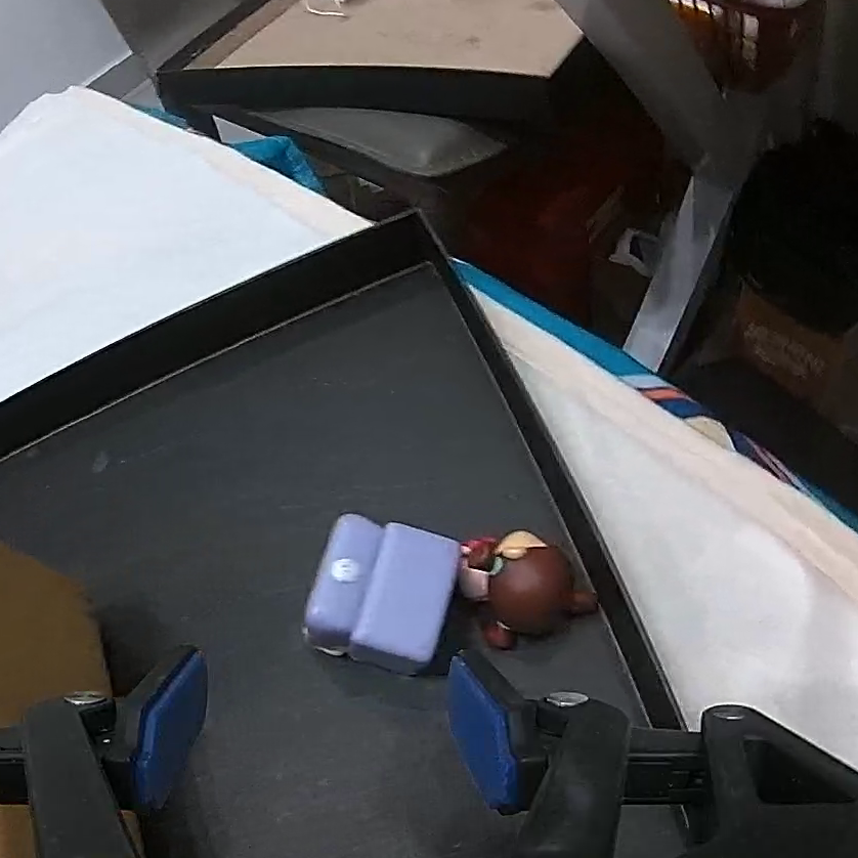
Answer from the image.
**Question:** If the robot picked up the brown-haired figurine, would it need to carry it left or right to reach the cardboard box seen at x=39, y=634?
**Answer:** left

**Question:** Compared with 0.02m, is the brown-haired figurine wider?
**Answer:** yep

